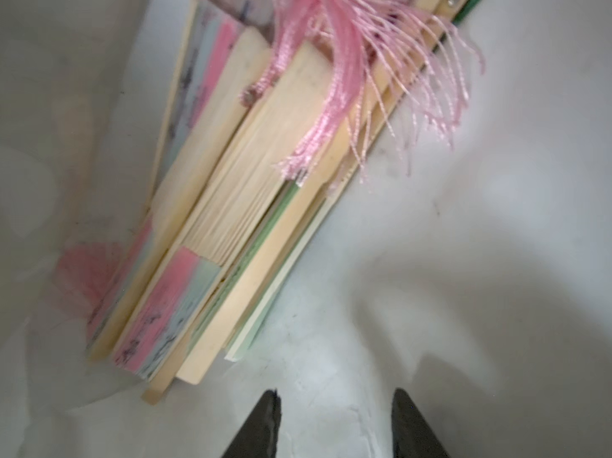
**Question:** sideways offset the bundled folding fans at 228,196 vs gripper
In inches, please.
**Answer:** Just about 2.0 in left.

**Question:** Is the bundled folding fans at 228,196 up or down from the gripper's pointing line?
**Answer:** The gripper should go up.

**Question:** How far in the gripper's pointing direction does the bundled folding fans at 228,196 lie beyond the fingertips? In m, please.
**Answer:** The bundled folding fans at 228,196: 0.062 m.

